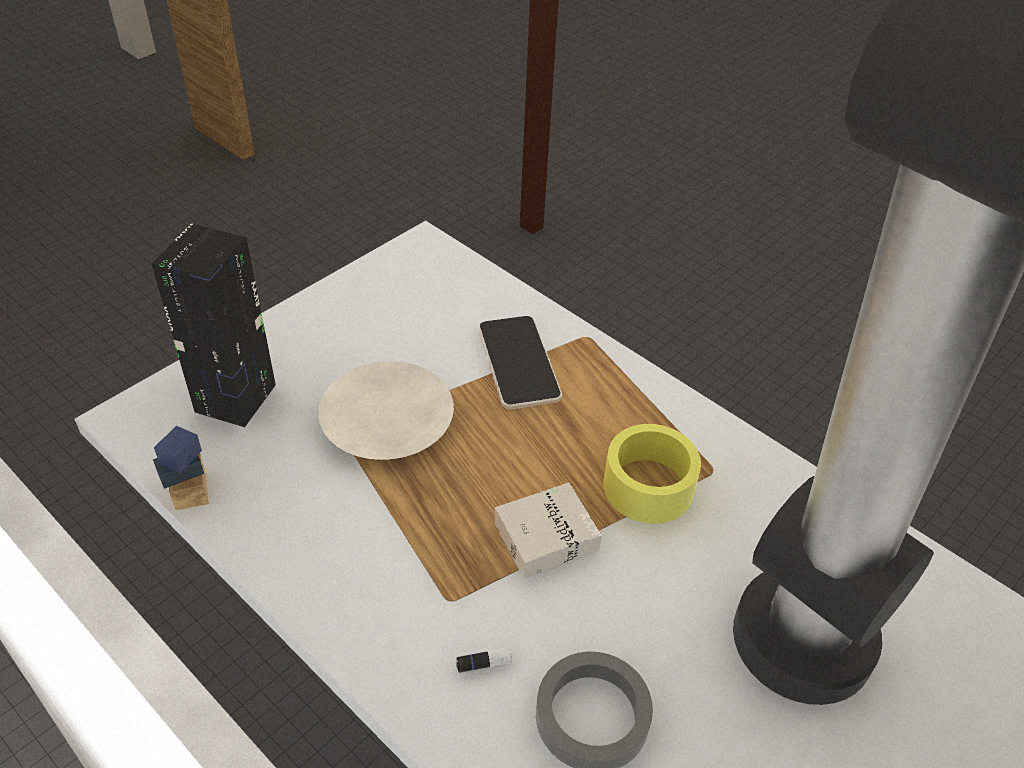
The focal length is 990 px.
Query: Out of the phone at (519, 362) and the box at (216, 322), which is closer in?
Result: The box.
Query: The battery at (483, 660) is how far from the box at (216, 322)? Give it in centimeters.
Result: Roughly 42.8 cm.
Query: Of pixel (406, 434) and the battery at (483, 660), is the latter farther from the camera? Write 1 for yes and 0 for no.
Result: 0
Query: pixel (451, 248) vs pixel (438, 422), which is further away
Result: Pixel (451, 248).
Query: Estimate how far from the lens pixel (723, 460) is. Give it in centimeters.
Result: Roughly 109.8 cm.
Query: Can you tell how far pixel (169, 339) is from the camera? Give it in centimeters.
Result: Roughly 224.2 cm.
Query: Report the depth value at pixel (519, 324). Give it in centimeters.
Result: Roughly 123.0 cm.
